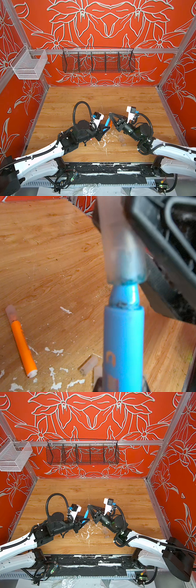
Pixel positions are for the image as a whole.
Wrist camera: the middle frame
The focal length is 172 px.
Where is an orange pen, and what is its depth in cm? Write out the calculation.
Location: (22, 346)
Opposite edges: (9, 304), (33, 377)
Apparent size = √((33 - 9)² + (377 - 304)²) = 77 px
Actual size ≈ 13.6 cm
Depth = focal length × actual size / apparent size = 172 × 13.6 / 77 = 30.4 cm
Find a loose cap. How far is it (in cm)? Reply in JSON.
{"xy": [88, 366], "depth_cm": 31.6}
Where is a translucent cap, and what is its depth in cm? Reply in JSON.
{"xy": [120, 247], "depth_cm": 5.8}
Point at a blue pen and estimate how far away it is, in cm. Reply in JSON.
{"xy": [124, 366], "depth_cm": 5.9}
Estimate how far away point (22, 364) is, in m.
0.279
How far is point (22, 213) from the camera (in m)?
0.555
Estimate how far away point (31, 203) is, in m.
0.615
